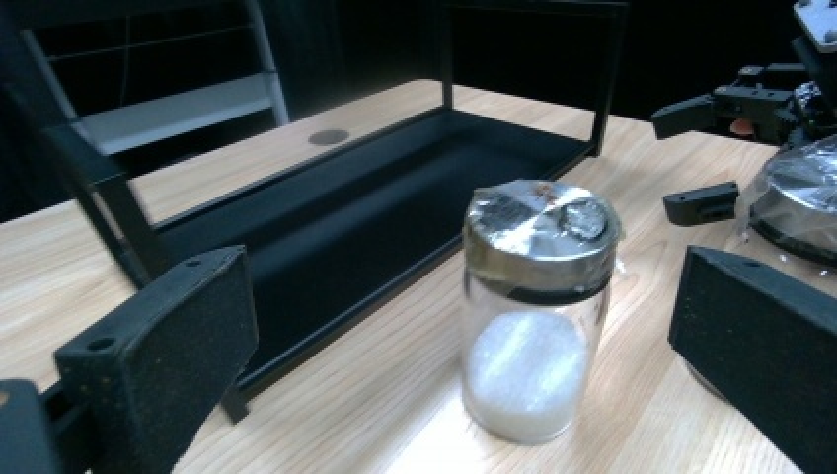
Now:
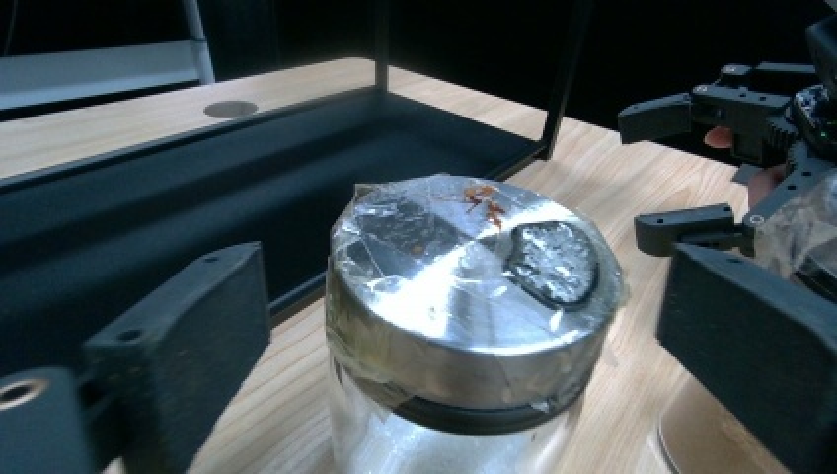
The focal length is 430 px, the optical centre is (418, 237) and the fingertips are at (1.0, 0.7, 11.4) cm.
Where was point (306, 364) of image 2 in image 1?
[426, 315]
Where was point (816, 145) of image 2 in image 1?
[807, 130]
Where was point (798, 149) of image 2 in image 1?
[796, 133]
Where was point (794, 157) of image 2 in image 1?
[793, 140]
